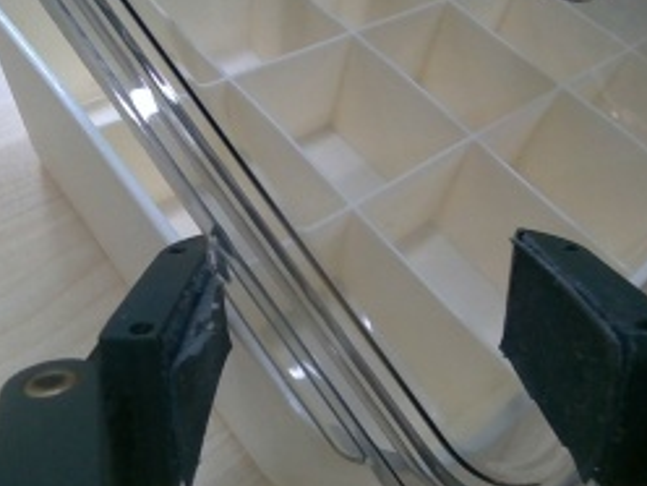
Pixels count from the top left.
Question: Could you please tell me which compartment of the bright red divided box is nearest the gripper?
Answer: Sorry, the divided box is cream-white, not red.

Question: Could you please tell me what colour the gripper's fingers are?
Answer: Dark, nearly black

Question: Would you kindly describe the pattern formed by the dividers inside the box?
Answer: The dividers cross each other to form a grid of four-sided compartments.

Question: How far back from the lens is the spot near column 152, row 69?
Answer: 9.8 centimeters

